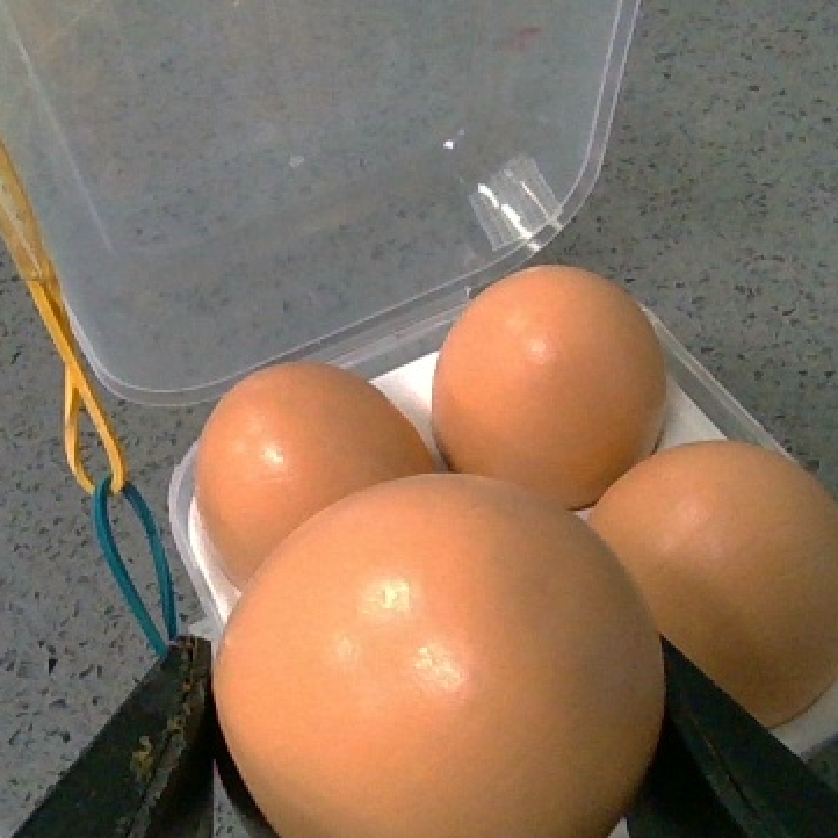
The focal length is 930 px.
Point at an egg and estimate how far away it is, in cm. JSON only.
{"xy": [437, 683], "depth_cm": 7.4}
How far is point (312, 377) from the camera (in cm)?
15.0
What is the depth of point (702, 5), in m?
0.299
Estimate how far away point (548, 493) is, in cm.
15.5
